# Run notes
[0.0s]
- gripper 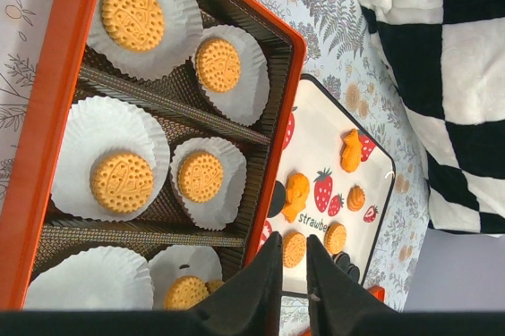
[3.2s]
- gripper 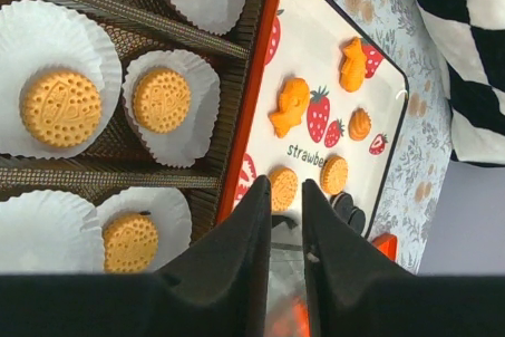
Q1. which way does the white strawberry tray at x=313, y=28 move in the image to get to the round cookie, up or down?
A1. Down.

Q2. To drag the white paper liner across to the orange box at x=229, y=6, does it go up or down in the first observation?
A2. Up.

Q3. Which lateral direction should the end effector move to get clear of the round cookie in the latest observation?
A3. Right.

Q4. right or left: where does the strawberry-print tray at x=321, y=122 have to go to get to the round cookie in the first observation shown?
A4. Left.

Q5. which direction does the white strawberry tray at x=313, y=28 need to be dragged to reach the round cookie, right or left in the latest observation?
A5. Left.

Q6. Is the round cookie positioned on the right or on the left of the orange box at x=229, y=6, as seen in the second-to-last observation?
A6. Left.

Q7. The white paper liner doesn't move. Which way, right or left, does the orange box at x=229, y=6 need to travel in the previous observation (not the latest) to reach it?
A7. Left.

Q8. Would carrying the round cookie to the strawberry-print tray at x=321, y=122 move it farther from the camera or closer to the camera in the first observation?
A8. Farther.

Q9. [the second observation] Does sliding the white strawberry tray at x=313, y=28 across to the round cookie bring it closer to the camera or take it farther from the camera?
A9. Closer.

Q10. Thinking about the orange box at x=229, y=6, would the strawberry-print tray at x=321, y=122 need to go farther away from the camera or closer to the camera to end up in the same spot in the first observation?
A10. Closer.

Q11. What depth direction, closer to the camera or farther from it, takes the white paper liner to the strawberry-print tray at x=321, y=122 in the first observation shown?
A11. Farther.

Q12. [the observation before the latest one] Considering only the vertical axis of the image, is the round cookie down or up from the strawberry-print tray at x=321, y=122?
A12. Down.

